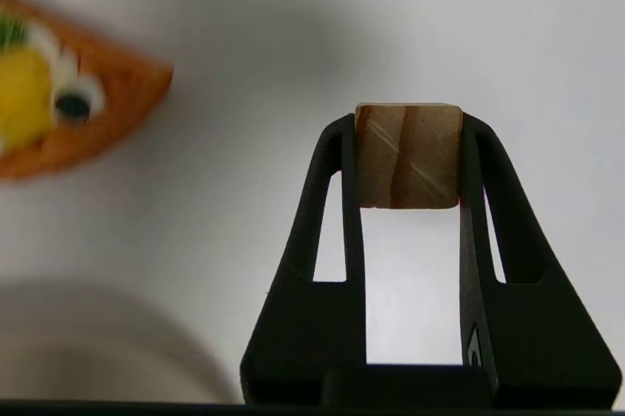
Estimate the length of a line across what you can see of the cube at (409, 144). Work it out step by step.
Physical span ~ 2.8 cm
Endpoints: (409, 104), (409, 209)
Apparent span = 209 - 104 = 105 px
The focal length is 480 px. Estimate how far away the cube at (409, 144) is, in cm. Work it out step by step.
Depth = focal length * physical span / apparent span = 480 * 2.8 / 105 = 12.8 cm
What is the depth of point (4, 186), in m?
0.228
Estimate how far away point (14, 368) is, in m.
0.231
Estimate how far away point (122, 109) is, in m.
0.203
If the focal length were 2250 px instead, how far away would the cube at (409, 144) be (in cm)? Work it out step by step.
Depth = focal length * physical span / apparent span = 2250 * 2.8 / 105 = 60.0 cm
